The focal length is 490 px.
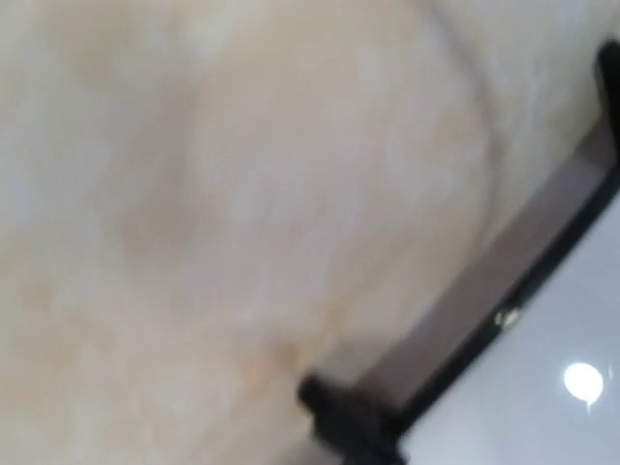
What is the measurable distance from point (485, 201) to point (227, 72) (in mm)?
93

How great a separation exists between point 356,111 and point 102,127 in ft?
0.186

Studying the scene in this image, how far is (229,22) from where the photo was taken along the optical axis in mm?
91

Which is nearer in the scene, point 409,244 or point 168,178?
point 168,178

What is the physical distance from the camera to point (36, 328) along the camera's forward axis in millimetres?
101

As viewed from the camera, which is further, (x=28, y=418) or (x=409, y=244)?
(x=409, y=244)

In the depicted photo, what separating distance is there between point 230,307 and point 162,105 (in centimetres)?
5.5

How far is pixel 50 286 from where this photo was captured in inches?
3.89

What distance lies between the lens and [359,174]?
12.3cm

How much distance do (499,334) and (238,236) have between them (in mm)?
80

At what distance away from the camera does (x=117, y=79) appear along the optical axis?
0.086m

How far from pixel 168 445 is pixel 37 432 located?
3.9cm

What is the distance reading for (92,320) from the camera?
107 mm

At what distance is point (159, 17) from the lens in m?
0.084

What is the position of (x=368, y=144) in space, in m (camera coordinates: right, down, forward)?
(0.015, -0.021, 0.119)

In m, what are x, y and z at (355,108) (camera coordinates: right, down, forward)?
(0.012, -0.029, 0.113)

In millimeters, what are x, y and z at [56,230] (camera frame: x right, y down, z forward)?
(-50, -1, 94)

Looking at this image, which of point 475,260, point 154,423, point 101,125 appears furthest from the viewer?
point 475,260

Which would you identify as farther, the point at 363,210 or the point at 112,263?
the point at 363,210

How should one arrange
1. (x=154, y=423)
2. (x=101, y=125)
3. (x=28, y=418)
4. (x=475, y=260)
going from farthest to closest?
(x=475, y=260), (x=154, y=423), (x=28, y=418), (x=101, y=125)

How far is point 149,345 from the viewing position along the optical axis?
118mm

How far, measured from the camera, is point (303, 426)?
16.4cm

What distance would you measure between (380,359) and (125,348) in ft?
0.284
